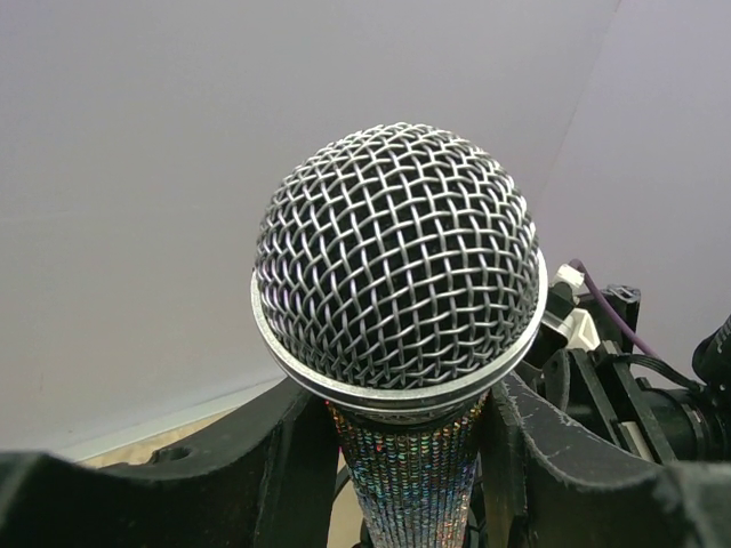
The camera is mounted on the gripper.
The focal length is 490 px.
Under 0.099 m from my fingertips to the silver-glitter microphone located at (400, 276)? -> yes
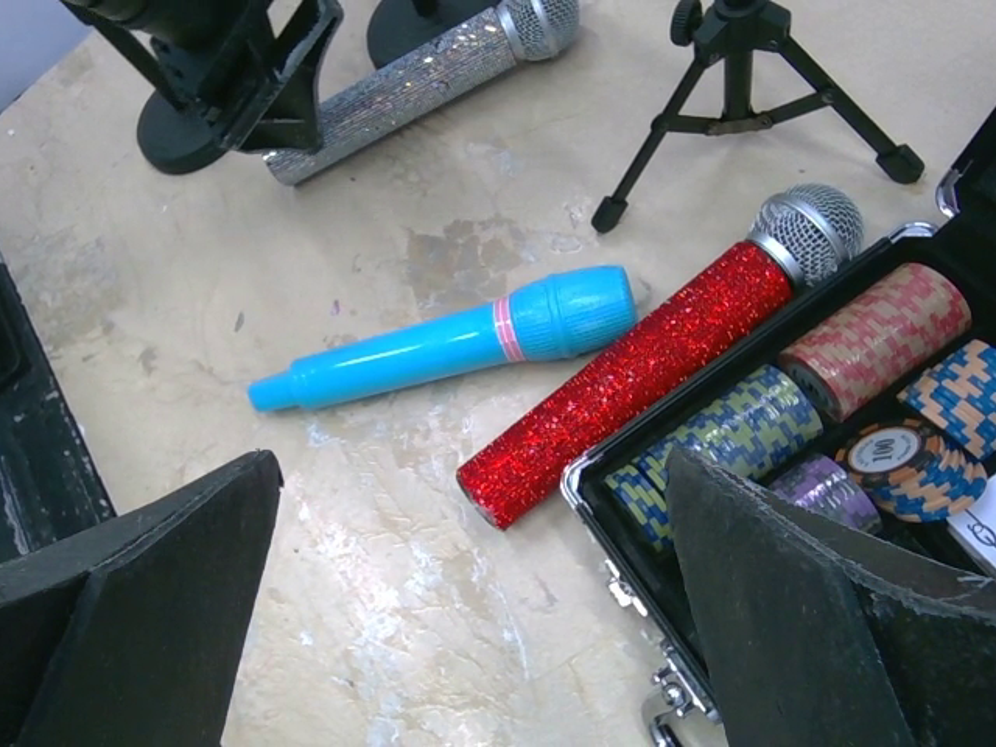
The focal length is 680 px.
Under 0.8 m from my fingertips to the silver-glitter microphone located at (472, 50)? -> yes
